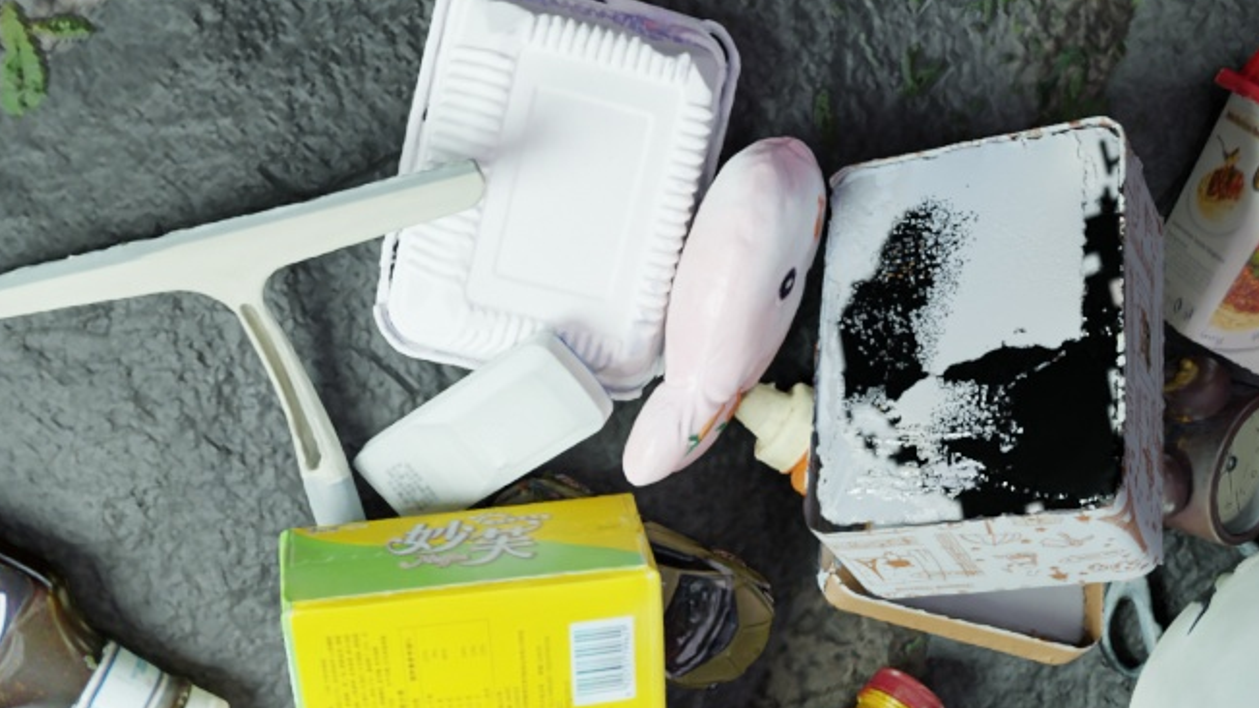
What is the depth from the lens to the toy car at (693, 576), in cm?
83.3
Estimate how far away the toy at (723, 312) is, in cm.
77.0
